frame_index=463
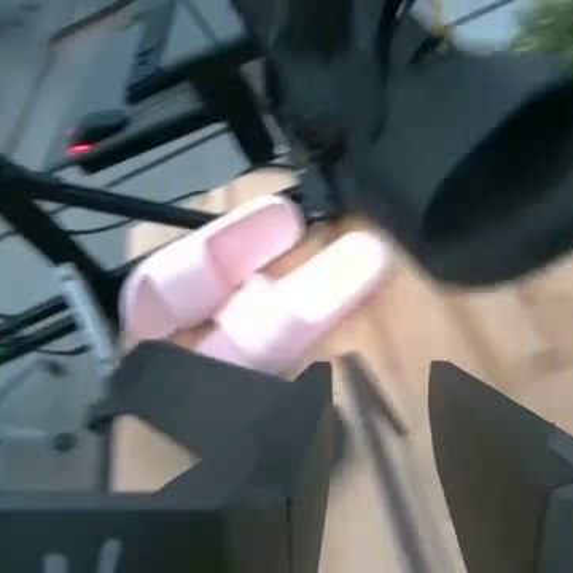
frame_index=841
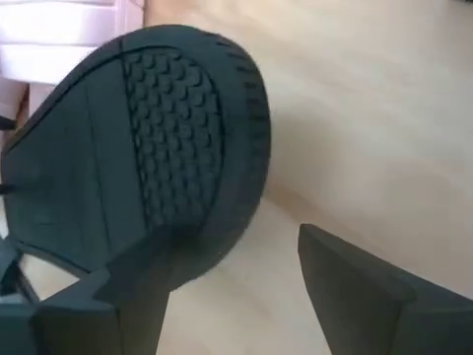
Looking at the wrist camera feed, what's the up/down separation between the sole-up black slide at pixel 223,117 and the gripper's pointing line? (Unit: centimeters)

up by 3.8

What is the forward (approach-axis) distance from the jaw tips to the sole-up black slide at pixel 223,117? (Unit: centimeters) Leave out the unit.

0.9

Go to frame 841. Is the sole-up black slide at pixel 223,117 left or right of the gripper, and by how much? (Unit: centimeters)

left by 0.6

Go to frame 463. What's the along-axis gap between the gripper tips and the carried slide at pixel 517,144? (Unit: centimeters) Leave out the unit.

11.6

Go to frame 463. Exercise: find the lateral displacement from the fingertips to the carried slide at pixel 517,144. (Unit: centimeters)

right by 6.1

